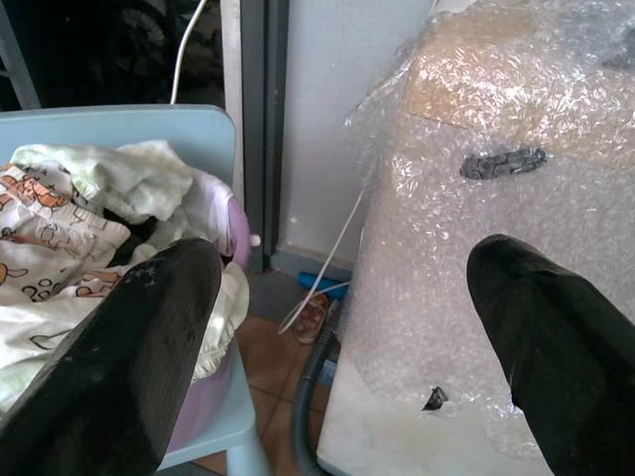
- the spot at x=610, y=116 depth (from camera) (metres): 0.26
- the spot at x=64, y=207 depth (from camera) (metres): 0.38
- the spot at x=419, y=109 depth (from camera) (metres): 0.30
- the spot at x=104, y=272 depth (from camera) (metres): 0.31
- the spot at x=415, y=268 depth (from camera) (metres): 0.36
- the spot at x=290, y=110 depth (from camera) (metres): 0.93
